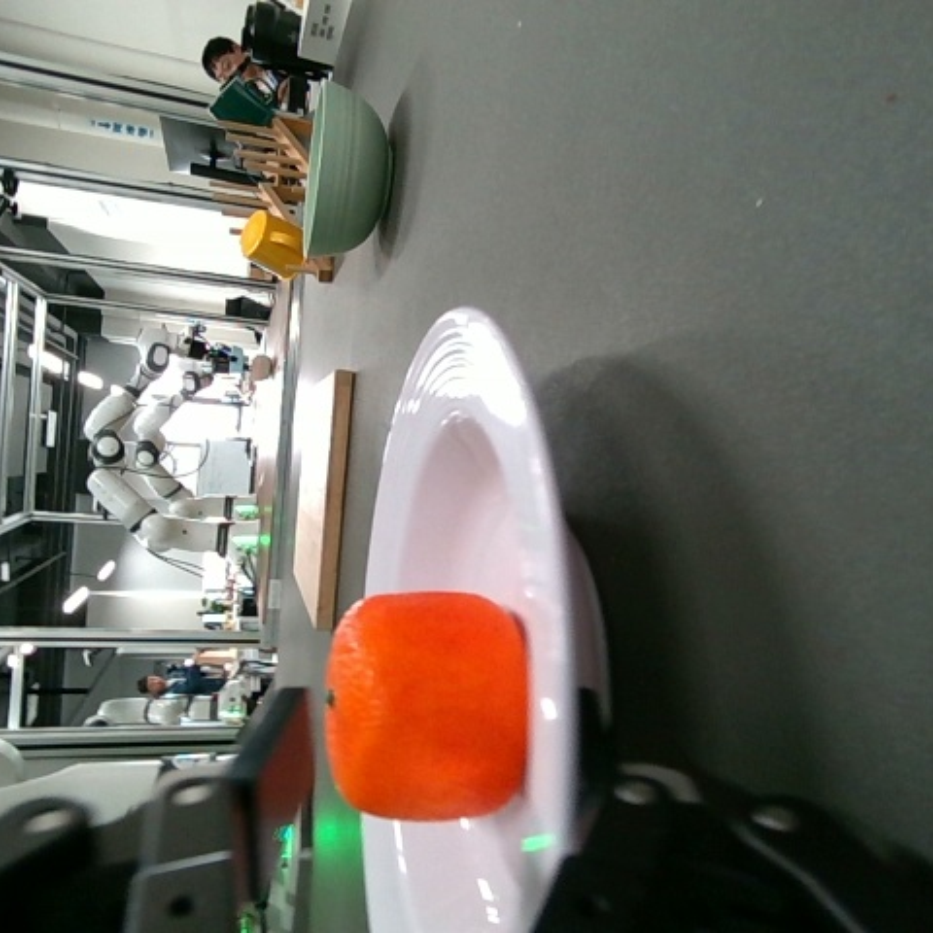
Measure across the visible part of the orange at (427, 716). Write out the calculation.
Actual size: about 5.9 cm
Edges: (427, 591), (427, 821)
Apparent size = 821 - 591 = 230 px
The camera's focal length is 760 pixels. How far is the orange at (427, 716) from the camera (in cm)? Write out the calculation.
Distance from the camera = focal length * actual size / apparent size = 760 * 5.9 / 230 = 19.5 cm
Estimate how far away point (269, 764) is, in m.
0.14
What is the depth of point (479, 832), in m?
0.23
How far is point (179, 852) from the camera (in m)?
0.10
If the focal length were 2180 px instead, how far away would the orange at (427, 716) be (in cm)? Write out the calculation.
Distance from the camera = focal length * actual size / apparent size = 2180 * 5.9 / 230 = 55.9 cm
